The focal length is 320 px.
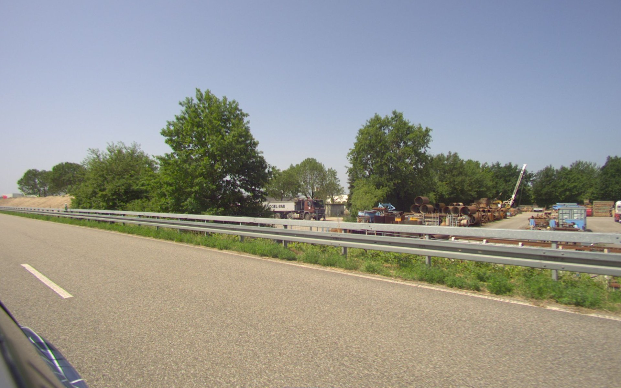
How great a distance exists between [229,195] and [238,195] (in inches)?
25.3

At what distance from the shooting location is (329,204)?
2794 inches

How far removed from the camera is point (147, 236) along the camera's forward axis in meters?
12.4

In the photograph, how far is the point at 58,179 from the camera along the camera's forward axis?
77602 mm

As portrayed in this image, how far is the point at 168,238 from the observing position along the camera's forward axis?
11376 millimetres

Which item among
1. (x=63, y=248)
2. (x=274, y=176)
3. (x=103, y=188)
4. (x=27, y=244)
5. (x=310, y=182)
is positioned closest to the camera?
(x=63, y=248)

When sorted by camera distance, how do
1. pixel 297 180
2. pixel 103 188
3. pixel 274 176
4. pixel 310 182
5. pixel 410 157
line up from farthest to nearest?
pixel 310 182
pixel 297 180
pixel 410 157
pixel 103 188
pixel 274 176

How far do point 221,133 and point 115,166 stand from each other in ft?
45.5

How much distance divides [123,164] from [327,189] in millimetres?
49220

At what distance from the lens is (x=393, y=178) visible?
44.9 metres

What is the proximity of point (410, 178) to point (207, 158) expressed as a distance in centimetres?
3294

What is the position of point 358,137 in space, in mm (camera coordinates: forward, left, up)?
(46516, -7630, 7812)

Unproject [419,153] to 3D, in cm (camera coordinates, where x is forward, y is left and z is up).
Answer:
(4612, -1635, 545)

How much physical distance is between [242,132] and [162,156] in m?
5.24

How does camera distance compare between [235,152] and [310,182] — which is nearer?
[235,152]

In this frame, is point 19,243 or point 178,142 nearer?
point 19,243

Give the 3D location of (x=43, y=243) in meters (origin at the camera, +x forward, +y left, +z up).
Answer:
(10.77, 8.75, -1.63)

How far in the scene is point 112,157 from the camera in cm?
2736

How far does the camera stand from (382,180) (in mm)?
44497

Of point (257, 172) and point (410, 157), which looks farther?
point (410, 157)

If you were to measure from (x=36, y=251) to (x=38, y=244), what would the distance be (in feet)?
5.66

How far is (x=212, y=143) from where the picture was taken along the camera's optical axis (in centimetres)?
1902

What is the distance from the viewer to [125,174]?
2700 cm
